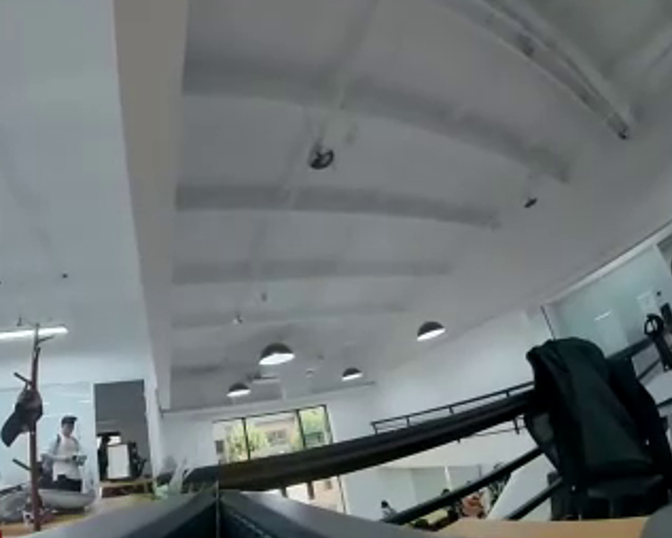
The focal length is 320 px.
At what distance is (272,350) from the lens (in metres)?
4.566

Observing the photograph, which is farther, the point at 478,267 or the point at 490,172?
the point at 478,267

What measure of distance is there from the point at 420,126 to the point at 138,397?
5.733 metres

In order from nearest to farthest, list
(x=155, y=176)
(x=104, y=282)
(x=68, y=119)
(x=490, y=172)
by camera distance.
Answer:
(x=155, y=176)
(x=68, y=119)
(x=104, y=282)
(x=490, y=172)

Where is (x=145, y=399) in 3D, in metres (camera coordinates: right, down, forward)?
(-3.215, 2.225, 4.506)

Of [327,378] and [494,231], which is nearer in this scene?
[494,231]

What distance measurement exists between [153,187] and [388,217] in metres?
4.095

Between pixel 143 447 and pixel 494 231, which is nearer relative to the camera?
pixel 143 447

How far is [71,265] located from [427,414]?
8161mm

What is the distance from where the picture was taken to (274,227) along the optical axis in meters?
4.414

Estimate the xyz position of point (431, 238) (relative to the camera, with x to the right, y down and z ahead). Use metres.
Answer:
(1.654, -0.546, 5.916)

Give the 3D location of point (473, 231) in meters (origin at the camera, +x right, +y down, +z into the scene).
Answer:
(2.511, -0.710, 6.161)

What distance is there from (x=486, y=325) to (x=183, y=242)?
263.39 inches

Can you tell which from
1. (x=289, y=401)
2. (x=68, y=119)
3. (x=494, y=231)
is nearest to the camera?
(x=68, y=119)

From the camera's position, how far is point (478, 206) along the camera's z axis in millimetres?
5516

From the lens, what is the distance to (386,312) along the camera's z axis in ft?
25.684

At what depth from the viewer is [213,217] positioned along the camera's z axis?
3.805 metres

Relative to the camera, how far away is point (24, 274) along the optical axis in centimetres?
305.8

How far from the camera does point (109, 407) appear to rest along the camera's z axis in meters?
4.096

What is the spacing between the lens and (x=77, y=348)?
432.1 cm

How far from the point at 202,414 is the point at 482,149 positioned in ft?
25.179

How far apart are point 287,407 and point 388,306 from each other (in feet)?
11.929

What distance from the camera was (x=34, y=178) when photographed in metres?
2.260
